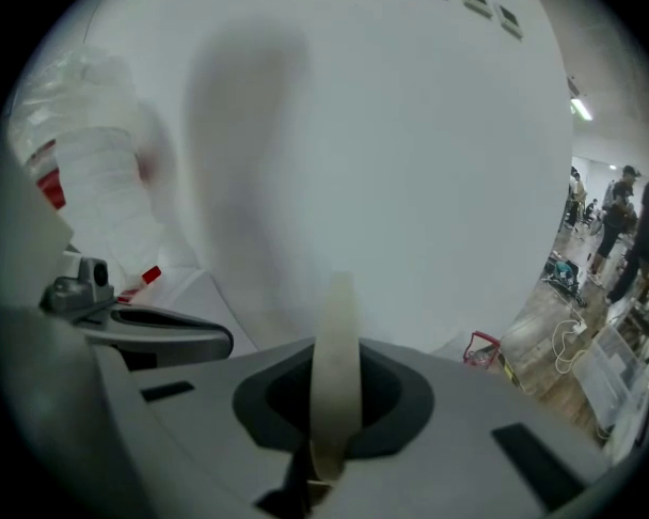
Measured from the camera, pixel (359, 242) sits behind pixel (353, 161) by 7 cm.
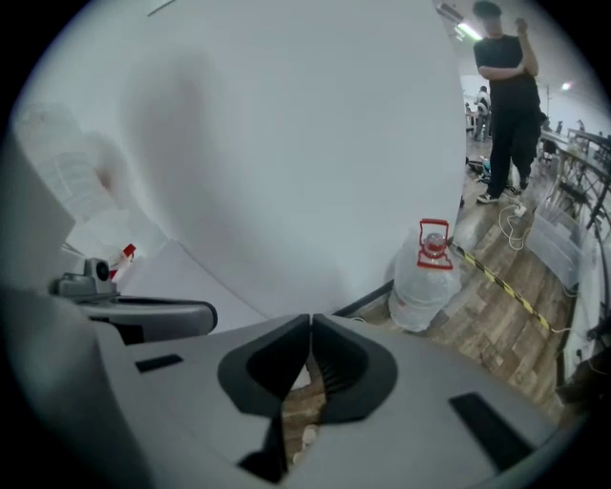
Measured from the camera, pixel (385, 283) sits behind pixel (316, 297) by 12 cm.
